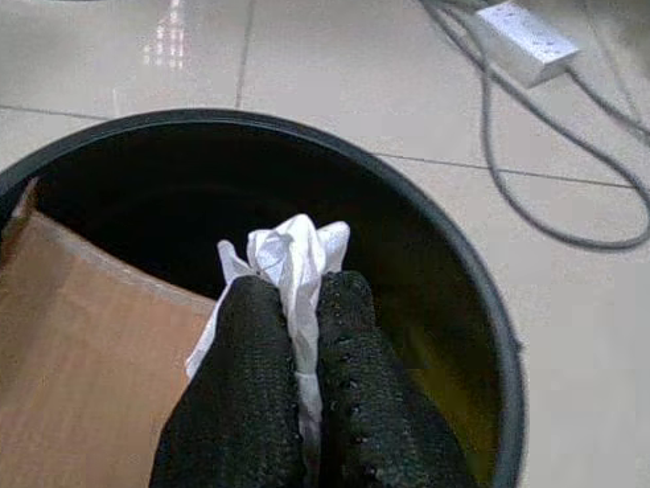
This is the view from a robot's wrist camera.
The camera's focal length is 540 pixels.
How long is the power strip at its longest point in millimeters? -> 150 mm
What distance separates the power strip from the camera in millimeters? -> 770 mm
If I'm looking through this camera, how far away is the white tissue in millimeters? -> 89 mm
